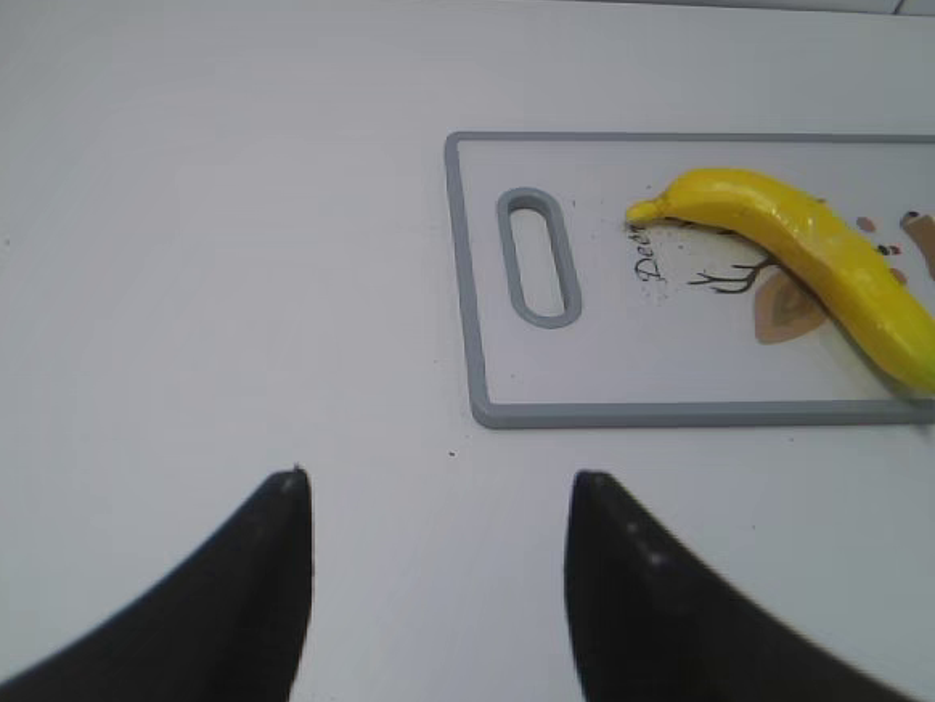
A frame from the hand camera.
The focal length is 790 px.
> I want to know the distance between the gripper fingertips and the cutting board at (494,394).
11.1 in
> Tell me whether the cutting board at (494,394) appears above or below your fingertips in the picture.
above
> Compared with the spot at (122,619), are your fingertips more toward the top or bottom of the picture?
top
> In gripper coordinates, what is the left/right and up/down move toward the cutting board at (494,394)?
1.2 in right, 4.0 in down
